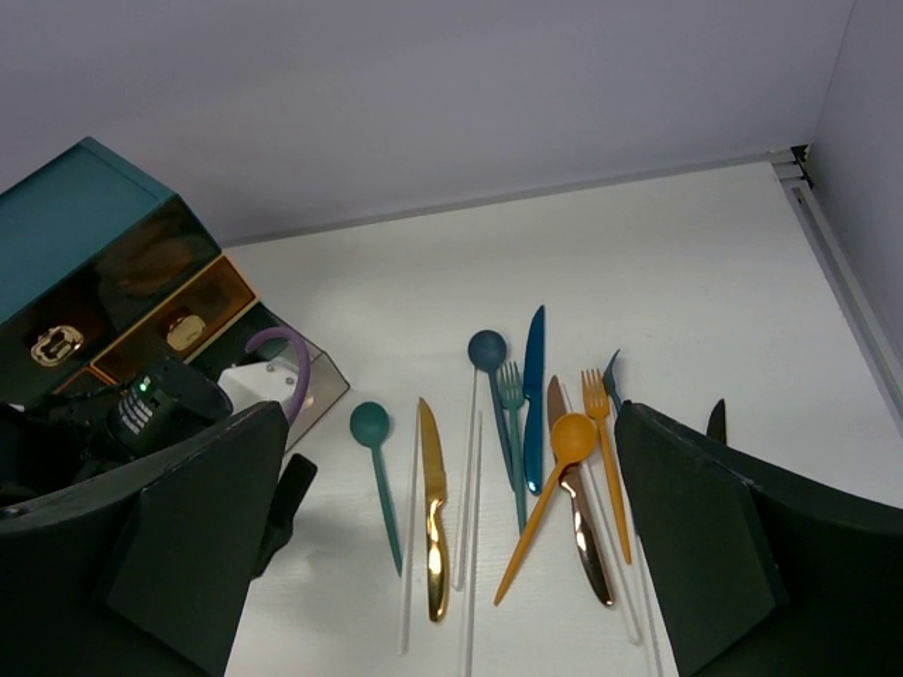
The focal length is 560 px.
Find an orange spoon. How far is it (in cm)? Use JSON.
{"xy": [574, 429], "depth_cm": 49.8}
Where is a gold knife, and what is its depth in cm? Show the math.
Position in the image: (433, 468)
Edge pixels: (431, 410), (441, 619)
Apparent size = sqrt((441 - 431)^2 + (619 - 410)^2) = 209 px
True size ≈ 19.4 cm
Distance from the camera = focal length * true size / apparent size = 560 * 19.4 / 209 = 52.0 cm
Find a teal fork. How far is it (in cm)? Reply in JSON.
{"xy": [510, 374], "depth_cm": 57.1}
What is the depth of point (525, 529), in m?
0.471
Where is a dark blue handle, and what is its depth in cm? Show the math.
Position in the image: (534, 416)
Edge pixels: (533, 398), (533, 494)
Apparent size = 494 - 398 = 96 px
True size ≈ 9.4 cm
Distance from the camera = focal length * true size / apparent size = 560 * 9.4 / 96 = 54.8 cm
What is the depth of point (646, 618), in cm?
41.3
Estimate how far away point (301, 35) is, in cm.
61.1
